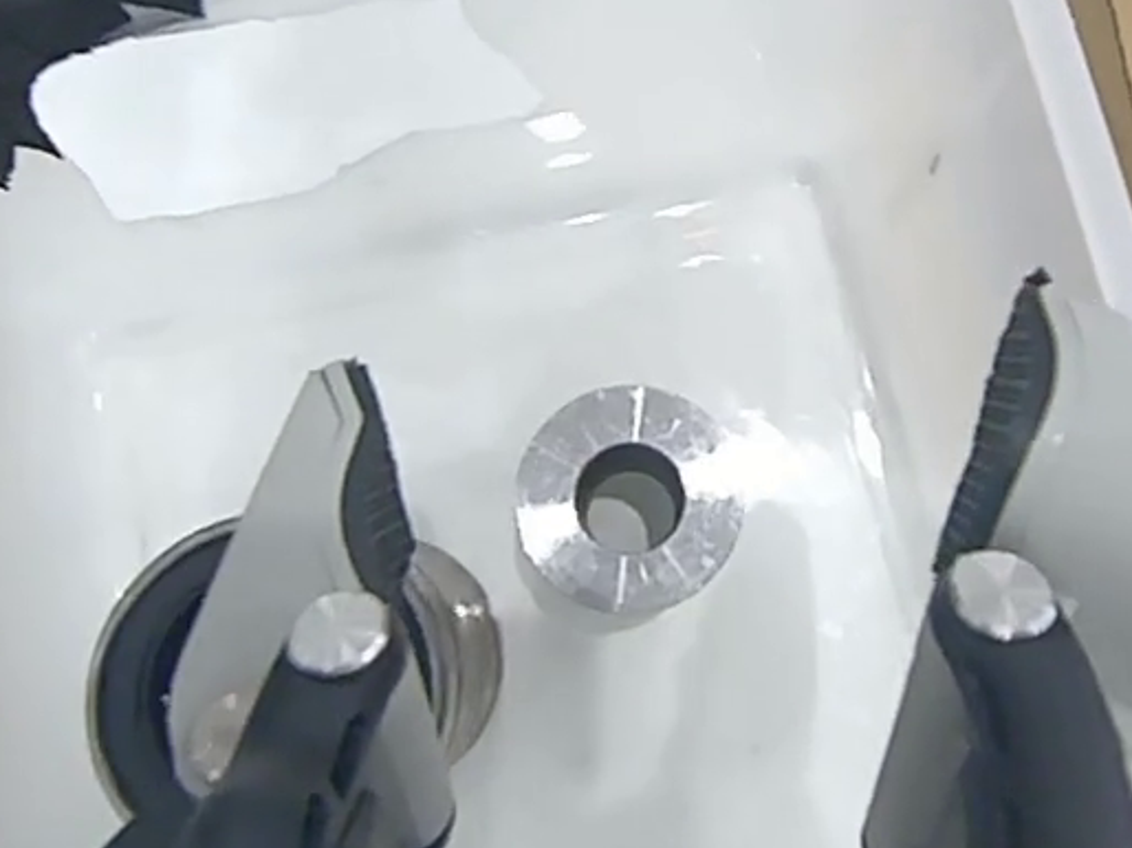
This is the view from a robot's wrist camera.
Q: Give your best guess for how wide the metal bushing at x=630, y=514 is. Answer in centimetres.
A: about 3.7 cm
